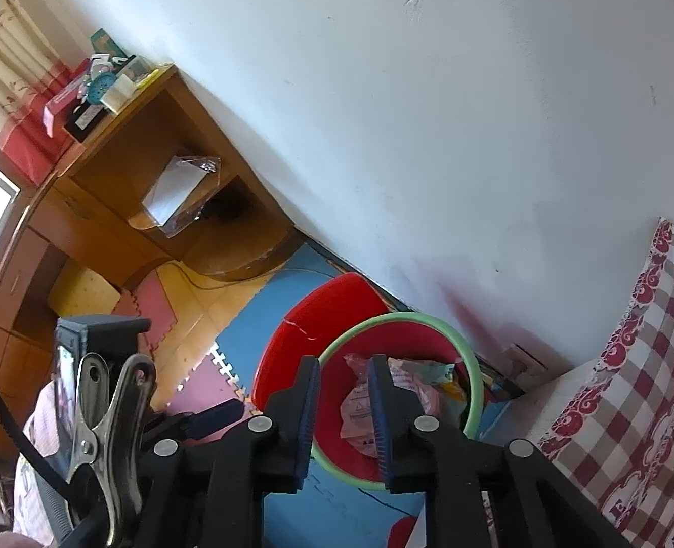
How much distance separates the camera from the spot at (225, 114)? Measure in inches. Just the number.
23.0
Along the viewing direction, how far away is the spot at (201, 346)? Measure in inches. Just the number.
45.5
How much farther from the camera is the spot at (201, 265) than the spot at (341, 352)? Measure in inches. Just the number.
29.3
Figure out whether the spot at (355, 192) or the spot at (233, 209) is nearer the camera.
spot at (355, 192)
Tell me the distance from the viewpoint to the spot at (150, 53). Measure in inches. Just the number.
21.2
